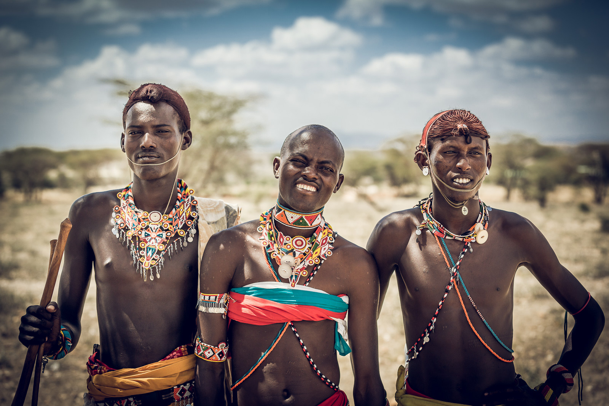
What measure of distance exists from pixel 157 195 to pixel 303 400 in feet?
5.13

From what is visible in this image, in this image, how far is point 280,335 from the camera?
7.59ft

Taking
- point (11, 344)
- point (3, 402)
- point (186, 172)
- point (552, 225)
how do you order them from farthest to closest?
point (186, 172) > point (552, 225) > point (11, 344) > point (3, 402)

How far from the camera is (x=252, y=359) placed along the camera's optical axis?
232cm

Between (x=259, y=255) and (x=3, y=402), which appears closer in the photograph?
(x=259, y=255)

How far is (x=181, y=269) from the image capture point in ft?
8.57

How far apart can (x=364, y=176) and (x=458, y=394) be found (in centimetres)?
2329

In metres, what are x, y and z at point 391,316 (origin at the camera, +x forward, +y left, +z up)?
(6.84, -1.42, -1.86)

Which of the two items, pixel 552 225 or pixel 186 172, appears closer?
pixel 552 225

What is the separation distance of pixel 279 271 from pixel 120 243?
1.06 meters

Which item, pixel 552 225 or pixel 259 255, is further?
pixel 552 225

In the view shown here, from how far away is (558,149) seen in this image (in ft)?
97.9

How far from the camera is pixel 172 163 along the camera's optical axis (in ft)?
8.94

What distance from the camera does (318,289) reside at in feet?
7.72

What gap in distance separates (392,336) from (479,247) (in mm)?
3848

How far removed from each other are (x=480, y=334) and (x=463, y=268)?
40 cm

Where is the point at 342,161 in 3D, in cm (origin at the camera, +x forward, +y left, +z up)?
(252, -23, 25)

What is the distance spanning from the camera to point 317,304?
231cm

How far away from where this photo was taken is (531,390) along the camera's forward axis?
2.56 meters

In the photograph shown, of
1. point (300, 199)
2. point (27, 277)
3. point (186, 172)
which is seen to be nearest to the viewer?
point (300, 199)

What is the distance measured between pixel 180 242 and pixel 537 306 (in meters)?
6.78

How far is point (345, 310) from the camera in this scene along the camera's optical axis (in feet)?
7.86

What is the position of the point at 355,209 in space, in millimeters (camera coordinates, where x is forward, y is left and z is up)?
(19250, -2360, -298)
